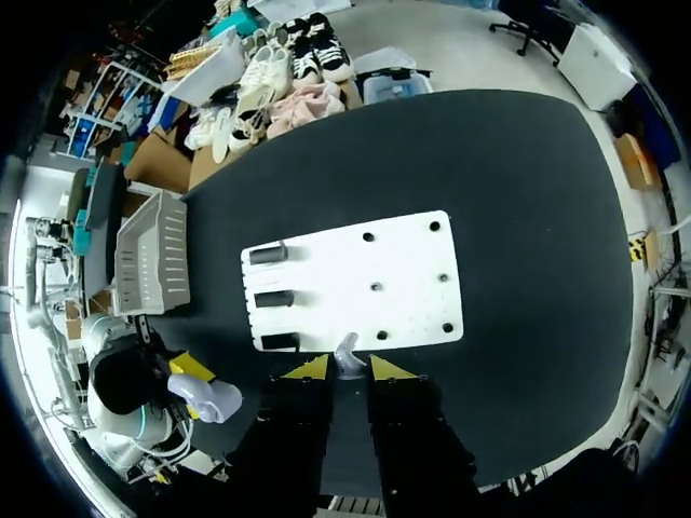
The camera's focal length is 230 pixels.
**Which is farther from the spot the photo was taken from, the point at <217, 196> or the point at <511, 198>?**
The point at <217, 196>.

**Seen from the camera, which is farther off, the point at <195, 329> or the point at <263, 225>?**
The point at <195, 329>.

**Depth estimate for the point at <287, 312>, please.**
Approximately 305 millimeters.

**farther from camera: the point at <436, 223> or the point at <313, 135>?**
The point at <313, 135>.

